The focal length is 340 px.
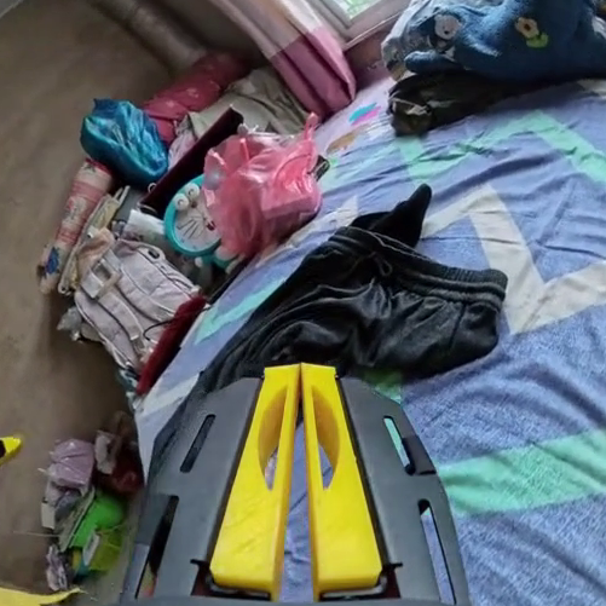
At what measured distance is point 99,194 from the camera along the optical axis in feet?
4.485

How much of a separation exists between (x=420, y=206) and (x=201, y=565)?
43.8 centimetres

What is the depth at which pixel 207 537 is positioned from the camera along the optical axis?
5.6 centimetres

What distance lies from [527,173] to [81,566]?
2.737 meters

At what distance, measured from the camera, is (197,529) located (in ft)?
0.189

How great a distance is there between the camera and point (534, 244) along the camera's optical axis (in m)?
0.329

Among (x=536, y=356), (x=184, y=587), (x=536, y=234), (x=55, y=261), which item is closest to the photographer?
(x=184, y=587)

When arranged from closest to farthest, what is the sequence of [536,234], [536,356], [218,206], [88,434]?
[536,356] → [536,234] → [218,206] → [88,434]

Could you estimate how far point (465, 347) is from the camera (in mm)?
284

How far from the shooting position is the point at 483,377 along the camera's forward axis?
275 millimetres

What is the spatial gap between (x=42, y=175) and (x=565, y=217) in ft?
6.895

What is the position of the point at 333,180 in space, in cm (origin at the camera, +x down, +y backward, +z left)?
(-29.6, -81.3, -7.2)

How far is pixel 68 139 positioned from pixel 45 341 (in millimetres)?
1110

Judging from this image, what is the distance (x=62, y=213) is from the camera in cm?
154.9

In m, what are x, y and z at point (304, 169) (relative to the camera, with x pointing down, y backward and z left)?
(-0.290, -0.730, -0.004)

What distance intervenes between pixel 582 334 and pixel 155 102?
190.0 cm

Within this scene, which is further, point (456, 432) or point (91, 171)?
point (91, 171)

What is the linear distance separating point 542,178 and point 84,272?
122.6 centimetres

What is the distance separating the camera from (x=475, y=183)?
0.458 meters

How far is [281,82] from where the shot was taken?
1.555 meters

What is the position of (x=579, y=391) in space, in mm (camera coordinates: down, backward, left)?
(57, -213, -219)

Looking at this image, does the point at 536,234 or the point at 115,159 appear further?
the point at 115,159

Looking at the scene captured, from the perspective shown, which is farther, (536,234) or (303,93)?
(303,93)
